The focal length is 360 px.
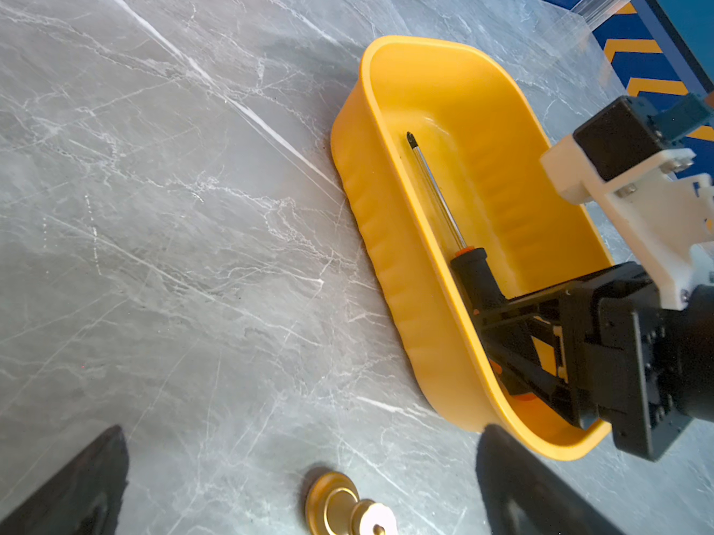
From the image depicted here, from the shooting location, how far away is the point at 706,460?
0.38 m

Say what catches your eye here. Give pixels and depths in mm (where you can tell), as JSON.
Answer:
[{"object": "bin", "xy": [394, 259], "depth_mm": 215}, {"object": "screwdriver", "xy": [435, 192], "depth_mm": 302}, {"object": "brass knob", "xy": [346, 516]}]

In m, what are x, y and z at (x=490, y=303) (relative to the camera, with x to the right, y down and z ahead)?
(0.088, 0.022, 0.263)

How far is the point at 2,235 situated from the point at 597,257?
35.8 centimetres

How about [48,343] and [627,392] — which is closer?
[48,343]

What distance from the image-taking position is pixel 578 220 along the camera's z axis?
0.29 m

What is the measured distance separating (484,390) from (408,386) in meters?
0.06

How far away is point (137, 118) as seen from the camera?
19.2cm

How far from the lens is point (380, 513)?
0.510 ft

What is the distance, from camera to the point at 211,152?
211 mm

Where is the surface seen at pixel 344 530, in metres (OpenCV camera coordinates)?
(-0.007, 0.110, 0.171)

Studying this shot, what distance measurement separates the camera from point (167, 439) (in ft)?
0.52

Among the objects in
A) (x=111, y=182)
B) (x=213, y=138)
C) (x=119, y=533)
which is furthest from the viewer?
(x=213, y=138)

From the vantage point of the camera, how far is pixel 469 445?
248 mm

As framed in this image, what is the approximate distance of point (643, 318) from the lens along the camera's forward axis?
179 millimetres

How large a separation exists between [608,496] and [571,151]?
24.2 centimetres

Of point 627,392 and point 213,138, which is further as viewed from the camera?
point 213,138

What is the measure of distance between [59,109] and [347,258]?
184 mm
